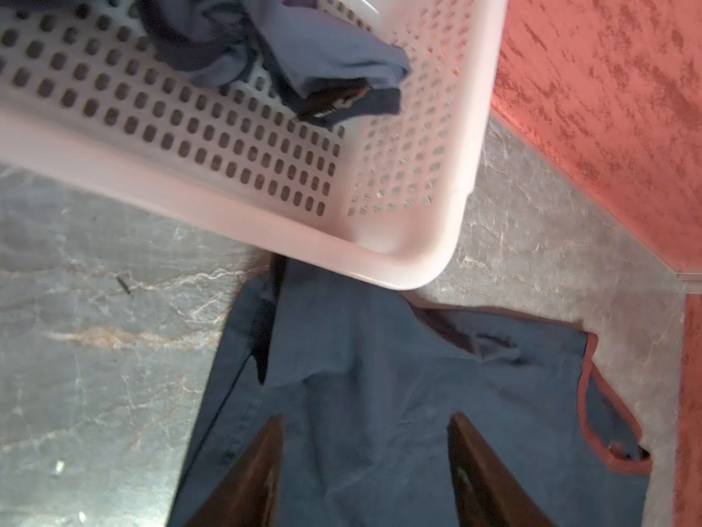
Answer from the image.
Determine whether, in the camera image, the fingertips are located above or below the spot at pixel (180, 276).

below

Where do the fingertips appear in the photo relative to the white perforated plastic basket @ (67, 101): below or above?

below

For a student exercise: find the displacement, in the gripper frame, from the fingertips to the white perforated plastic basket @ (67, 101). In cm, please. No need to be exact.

17 left, 9 up, 13 forward

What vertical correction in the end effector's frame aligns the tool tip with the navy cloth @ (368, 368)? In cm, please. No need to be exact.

10 down

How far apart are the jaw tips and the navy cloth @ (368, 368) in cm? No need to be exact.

15

